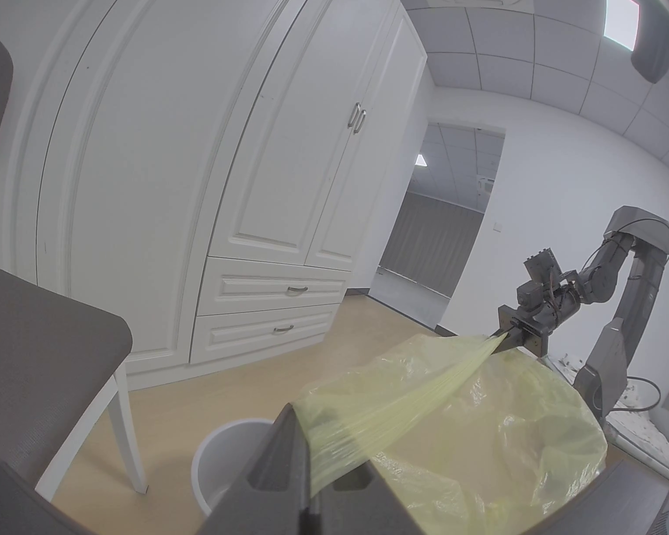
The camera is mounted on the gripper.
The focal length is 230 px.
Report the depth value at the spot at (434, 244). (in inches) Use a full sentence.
Along the camera's viewing axis, the spot at (434, 244) is 210.2 in out.
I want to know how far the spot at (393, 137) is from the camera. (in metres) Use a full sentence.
In this image, the depth of the spot at (393, 137) is roughly 1.032 m.
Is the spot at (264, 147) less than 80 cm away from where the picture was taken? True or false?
true
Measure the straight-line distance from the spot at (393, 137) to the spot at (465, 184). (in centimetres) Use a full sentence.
Measured point to point, the spot at (393, 137) and the spot at (465, 184) are 483.6 cm apart.
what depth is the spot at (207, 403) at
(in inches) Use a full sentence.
The spot at (207, 403) sits 22.2 in from the camera.
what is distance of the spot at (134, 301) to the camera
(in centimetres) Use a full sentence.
The spot at (134, 301) lies at roughly 40.9 cm from the camera.
